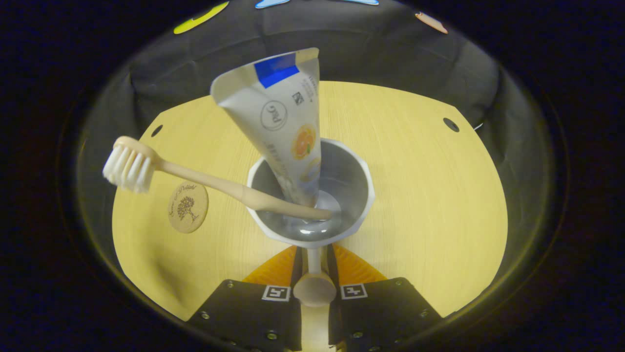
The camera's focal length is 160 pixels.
The camera depth at the spot at pixel 285,290 is 6.8 centimeters.
Seen from the camera, the spot at pixel 328,92 lies at a depth of 37.0 centimeters.
Relative to the camera, the spot at pixel 214,208 sits at a depth of 19.7 centimeters.
Relative to the camera, the spot at pixel 277,307 sits at a depth of 5.2 centimeters.
